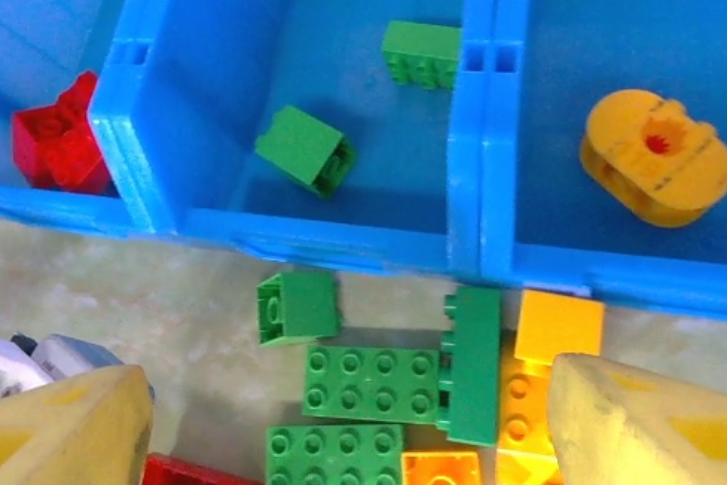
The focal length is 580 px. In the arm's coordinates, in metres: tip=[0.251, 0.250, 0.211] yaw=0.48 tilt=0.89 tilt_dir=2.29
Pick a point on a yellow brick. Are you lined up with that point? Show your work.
Yellow brick: at (556, 323)
Going straight down, the gripper lands at: (464, 404)
Offset right in the picture ≈ 0.041 m
Offset up in the picture ≈ 0.029 m
Picture right, in the arm's axes = (cos(yaw), sin(yaw)) = (cos(0.48), sin(0.48)) = (0.887, 0.462)
Picture up, in the arm's axes = (-sin(yaw), cos(yaw)) = (-0.462, 0.887)
Move = offset right * picture right + offset up * picture up = 0.041 * (0.887, 0.462) + 0.029 * (-0.462, 0.887) = (0.023, 0.045) m
New position = tip + move = (0.251, 0.250) + (0.023, 0.045) = (0.274, 0.295) m
Distance to move = sqrt(0.023^2 + 0.045^2) = 0.051 m
Lined up (within 0.02 m)? 0.051 >= 0.02, so no
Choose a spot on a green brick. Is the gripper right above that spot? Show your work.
Green brick: at (318, 464)
Going straight down, the gripper lands at: (464, 404)
Offset right in the picture ≈ -0.067 m
Offset up in the picture ≈ -0.023 m
Picture right, in the arm's axes = (cos(yaw), sin(yaw)) = (cos(0.48), sin(0.48)) = (0.887, 0.462)
Picture up, in the arm's axes = (-sin(yaw), cos(yaw)) = (-0.462, 0.887)
Move = offset right * picture right + offset up * picture up = -0.067 * (0.887, 0.462) + (-0.023) * (-0.462, 0.887) = (-0.049, -0.051) m
New position = tip + move = (0.251, 0.250) + (-0.049, -0.051) = (0.202, 0.199) m
Distance to move = sqrt((-0.049)^2 + (-0.051)^2) = 0.071 m
Lined up (within 0.02 m)? 0.071 >= 0.02, so no
